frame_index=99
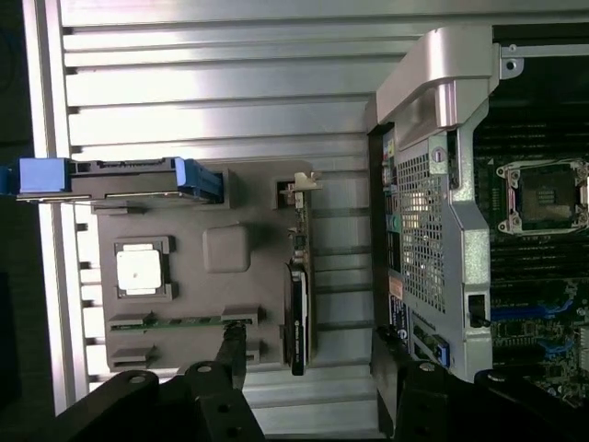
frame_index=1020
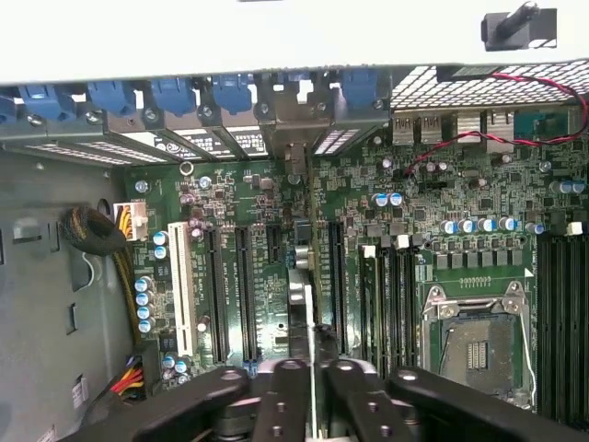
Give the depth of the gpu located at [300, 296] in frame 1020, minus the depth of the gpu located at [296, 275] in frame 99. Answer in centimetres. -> -12.5 centimetres
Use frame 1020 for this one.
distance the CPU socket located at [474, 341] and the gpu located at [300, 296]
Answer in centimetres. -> About 14.9 centimetres
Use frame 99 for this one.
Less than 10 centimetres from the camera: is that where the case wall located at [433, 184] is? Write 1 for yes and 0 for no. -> 0
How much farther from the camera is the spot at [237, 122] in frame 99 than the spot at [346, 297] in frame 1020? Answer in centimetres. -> 12.8 centimetres
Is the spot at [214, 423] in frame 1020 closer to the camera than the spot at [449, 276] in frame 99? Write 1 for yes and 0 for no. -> 1
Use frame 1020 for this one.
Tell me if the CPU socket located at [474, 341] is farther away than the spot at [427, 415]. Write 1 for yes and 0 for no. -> 1
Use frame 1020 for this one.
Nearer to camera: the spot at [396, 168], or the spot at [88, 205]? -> The spot at [88, 205]
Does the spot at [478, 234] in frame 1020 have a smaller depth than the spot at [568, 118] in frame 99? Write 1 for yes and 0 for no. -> 1
